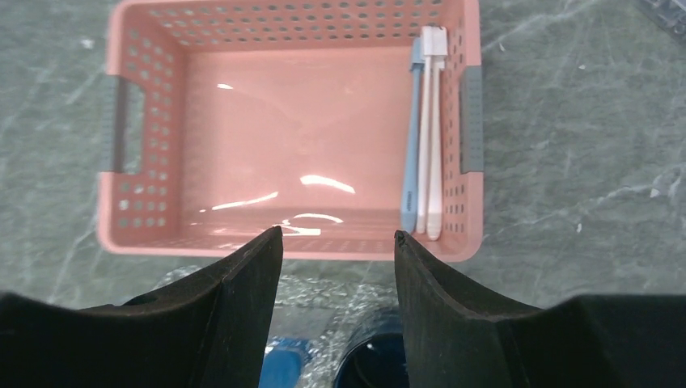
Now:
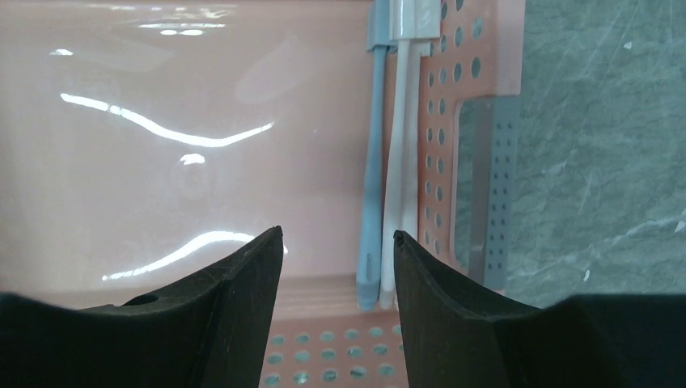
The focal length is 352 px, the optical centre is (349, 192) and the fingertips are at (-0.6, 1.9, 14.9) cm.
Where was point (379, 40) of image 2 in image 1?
[415, 61]
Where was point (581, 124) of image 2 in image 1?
[556, 116]
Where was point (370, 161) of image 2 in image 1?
[410, 132]
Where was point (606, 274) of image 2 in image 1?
[596, 228]
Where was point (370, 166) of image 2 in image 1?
[410, 136]
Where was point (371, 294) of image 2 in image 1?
[411, 220]
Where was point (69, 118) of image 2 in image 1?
[245, 105]
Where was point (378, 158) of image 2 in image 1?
[415, 130]
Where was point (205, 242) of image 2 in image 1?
[306, 181]
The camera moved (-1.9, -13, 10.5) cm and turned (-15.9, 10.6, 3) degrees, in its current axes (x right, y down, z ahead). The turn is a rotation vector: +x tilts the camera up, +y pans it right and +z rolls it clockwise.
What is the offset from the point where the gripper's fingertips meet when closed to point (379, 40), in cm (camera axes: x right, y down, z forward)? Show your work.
In image 1: (415, 61)
Lens distortion: small
With the camera's turn undone = (415, 61) rotated by (15.9, -10.6, -3) degrees = (343, -65)
Parallax in y = -65 − 40 = -105 px
Pixels from centre = -65 − 192 = -257 px
Depth = (focal length × move down − pixels from centre × move ahead) / parallax = (352 × (-13) − (-257) × 10.5) / (-105) = (-4576 − (-2698.5)) / (-105) = -1877.5 / (-105) = 17.9 cm
Right of the camera = (x − centre x) × depth / focal length = (379 − 349) × 17.9 / 352 = 1.5 cm
Down from the camera = (y − centre y) × depth / focal length = (40 − 192) × 17.9 / 352 = -7.7 cm
Offset = (right, down, depth) − fingertips = (1.5, -7.7, 17.9) − (-0.6, 1.9, 14.9) = (2.1, -9.6, 3.0) cm
Between the fingers? no
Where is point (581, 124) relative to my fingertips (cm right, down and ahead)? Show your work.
In image 1: (556, 116)
Lens distortion: small
With the camera's turn undone = (556, 116) rotated by (15.9, -10.6, -3) degrees = (486, 7)
Parallax in y = 7 − 124 = -117 px
Pixels from centre = 7 − 192 = -185 px
Depth = (focal length × move down − pixels from centre × move ahead) / parallax = (352 × (-13) − (-185) × 10.5) / (-117) = (-4576 − (-1942.5)) / (-117) = -2633.5 / (-117) = 22.5 cm
Right of the camera ≈ 15.0 cm
Down from the camera ≈ -4.4 cm
Offset = (right, down, depth) − fingertips = (15.0, -4.4, 22.5) − (-0.6, 1.9, 14.9) = (15.6, -6.3, 7.6) cm
Between the fingers? no
